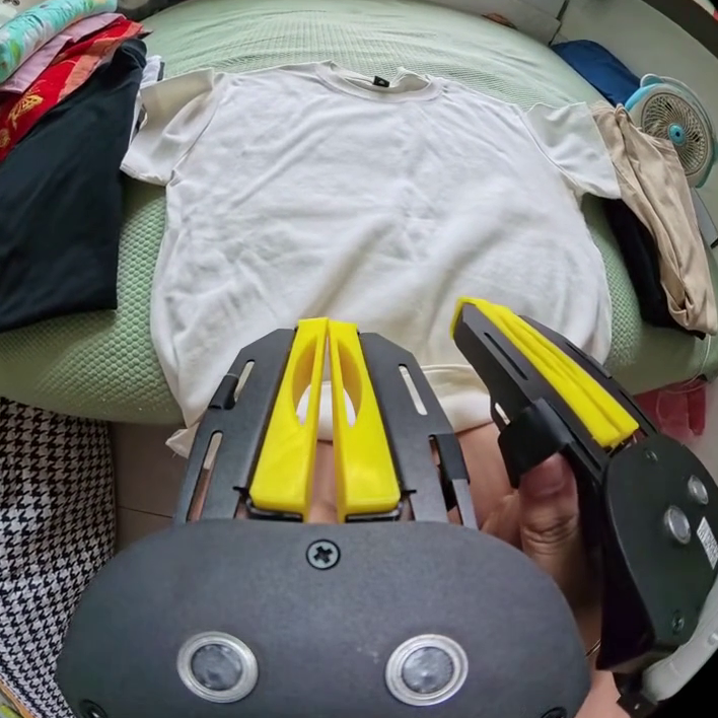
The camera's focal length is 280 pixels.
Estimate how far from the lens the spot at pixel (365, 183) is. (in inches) about 9.9 in
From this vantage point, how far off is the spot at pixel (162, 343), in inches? about 8.0 in
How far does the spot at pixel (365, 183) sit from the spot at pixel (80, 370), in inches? about 13.5 in
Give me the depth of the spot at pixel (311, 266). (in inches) about 8.8 in
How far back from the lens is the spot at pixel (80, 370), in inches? about 7.6 in
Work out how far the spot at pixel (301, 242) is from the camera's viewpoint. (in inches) about 8.9 in
